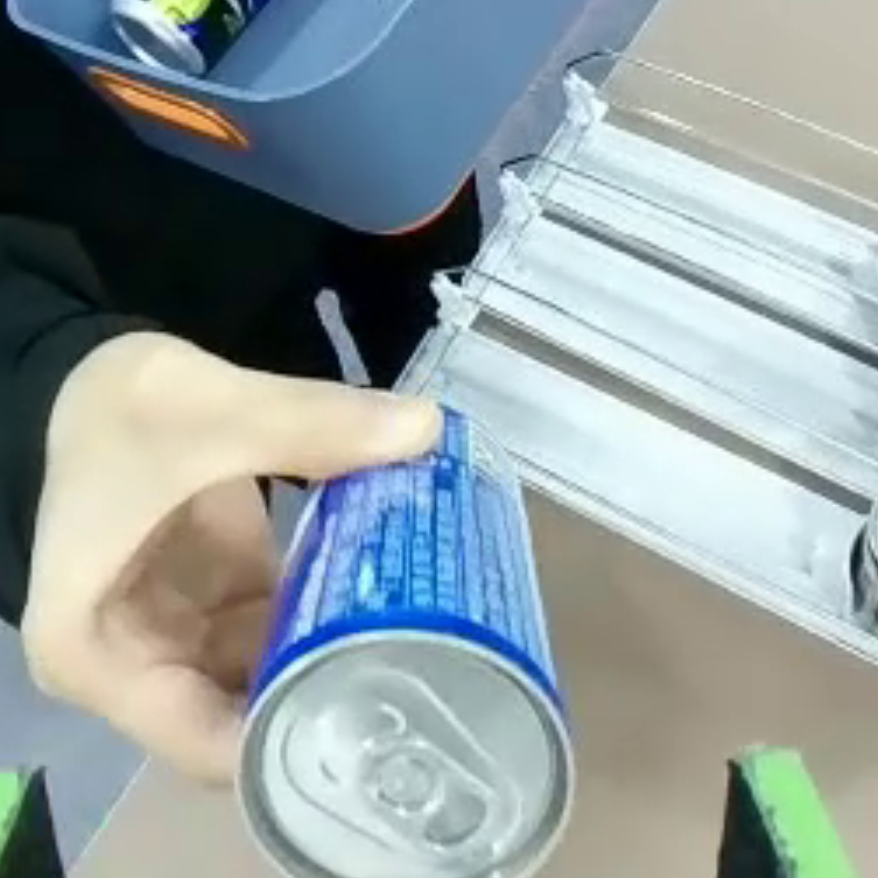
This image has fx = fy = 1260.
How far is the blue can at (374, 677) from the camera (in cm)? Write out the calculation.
Physical size ≈ 4.6 cm
Endpoints: (253, 703), (548, 642)
Apparent size = √((548 - 253)² + (703 - 642)²) = 301 px
Distance = focal length · physical size / apparent size = 1260 · 4.6 / 301 = 19.3 cm
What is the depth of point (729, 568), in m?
0.615
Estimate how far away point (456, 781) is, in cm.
18.3
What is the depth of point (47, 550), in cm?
27.5
